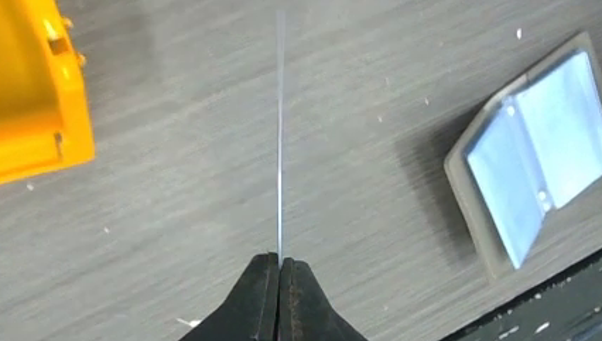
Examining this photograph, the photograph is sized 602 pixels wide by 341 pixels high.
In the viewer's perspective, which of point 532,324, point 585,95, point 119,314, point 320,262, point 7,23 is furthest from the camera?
point 532,324

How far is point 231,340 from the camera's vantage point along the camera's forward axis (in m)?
0.087

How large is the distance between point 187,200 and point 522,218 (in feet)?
0.736

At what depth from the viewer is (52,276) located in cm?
32.4

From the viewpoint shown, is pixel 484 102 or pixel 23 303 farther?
pixel 484 102

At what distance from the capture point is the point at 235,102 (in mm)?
343

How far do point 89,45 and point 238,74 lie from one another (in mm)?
80

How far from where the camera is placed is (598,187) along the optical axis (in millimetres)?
471

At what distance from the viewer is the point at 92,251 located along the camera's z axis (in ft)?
1.081

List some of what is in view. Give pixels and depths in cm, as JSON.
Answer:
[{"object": "held card", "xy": [279, 130], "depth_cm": 35.5}]

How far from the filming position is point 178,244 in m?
0.349

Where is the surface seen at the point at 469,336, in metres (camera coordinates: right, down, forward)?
(0.126, 0.123, 0.454)

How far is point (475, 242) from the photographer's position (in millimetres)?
396

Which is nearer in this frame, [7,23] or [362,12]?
[7,23]

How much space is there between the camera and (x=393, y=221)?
0.403m

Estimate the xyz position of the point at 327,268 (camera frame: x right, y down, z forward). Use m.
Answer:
(0.016, 0.063, 0.391)

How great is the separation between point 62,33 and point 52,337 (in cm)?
18.4

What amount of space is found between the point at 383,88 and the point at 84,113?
188mm
